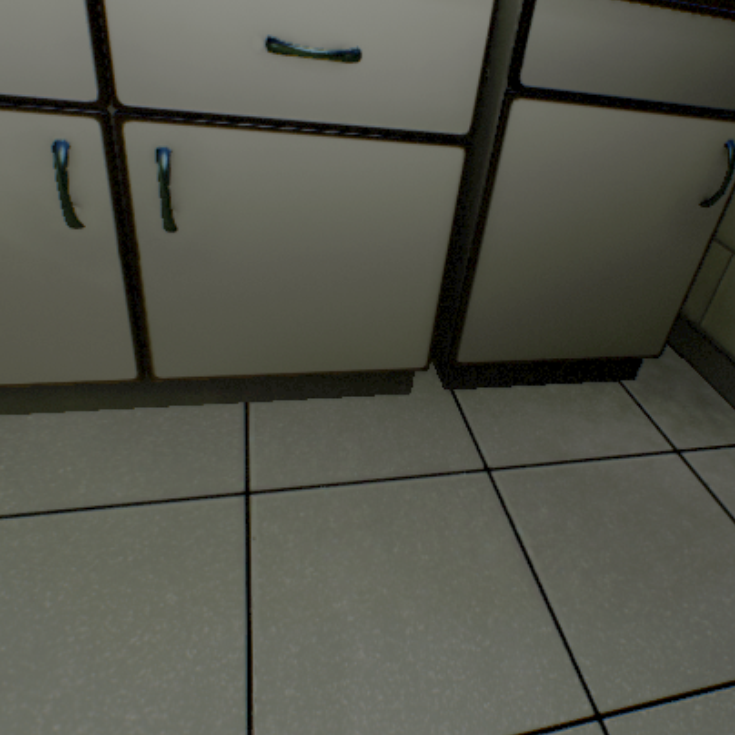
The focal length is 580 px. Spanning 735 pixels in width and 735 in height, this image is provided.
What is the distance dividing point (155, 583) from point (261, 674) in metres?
0.24

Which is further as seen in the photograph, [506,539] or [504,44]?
[506,539]

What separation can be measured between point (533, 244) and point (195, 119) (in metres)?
0.70

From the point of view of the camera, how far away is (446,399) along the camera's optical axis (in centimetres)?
145

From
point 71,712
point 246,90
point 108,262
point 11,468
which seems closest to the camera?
point 71,712

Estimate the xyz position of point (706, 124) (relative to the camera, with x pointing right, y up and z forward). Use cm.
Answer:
(70, 50, 110)

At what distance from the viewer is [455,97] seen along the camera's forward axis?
0.99 meters

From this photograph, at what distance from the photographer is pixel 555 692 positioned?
35.8 inches

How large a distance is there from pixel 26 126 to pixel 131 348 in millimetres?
430

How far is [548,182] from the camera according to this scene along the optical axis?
1.13m

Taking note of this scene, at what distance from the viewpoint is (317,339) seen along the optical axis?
1260 millimetres

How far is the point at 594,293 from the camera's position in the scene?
1.32 metres

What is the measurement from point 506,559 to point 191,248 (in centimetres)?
82

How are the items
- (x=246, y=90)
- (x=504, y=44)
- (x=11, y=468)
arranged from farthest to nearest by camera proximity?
(x=11, y=468) > (x=504, y=44) > (x=246, y=90)

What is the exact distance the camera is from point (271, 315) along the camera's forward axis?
121 centimetres

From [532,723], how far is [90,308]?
102 cm

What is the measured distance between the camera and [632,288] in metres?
1.33

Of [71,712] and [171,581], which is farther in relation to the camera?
[171,581]

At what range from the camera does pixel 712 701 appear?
906 millimetres

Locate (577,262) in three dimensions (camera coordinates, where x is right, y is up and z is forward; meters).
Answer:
(0.48, 0.24, 1.26)

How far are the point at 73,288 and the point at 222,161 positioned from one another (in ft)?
1.19

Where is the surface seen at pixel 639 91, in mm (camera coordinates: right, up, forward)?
(521, 528, 1028)

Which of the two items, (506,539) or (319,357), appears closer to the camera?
(506,539)
